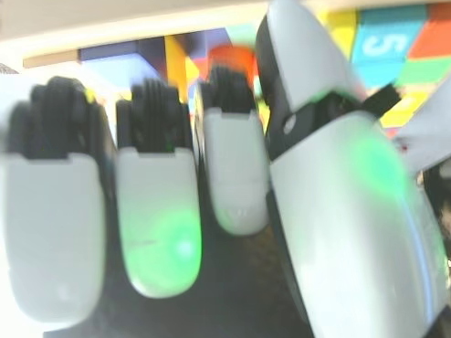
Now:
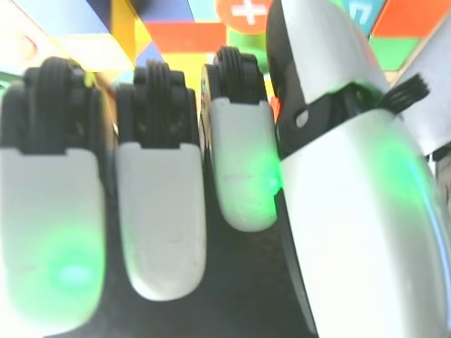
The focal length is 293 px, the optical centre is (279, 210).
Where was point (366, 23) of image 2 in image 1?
[402, 50]
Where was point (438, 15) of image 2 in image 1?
out of view
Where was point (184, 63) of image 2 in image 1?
hidden
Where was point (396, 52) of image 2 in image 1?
[434, 69]
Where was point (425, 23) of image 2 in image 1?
out of view
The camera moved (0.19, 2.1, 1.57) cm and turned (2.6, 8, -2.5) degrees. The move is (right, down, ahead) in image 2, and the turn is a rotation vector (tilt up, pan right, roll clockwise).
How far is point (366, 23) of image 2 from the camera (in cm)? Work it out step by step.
In image 1: (402, 50)
Lens distortion: too large to triangulate
Depth by eye ≈ 14.5 cm
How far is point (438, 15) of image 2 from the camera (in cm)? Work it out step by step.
In image 1: out of view, so can't triangulate
Depth by eye ≈ 13.9 cm
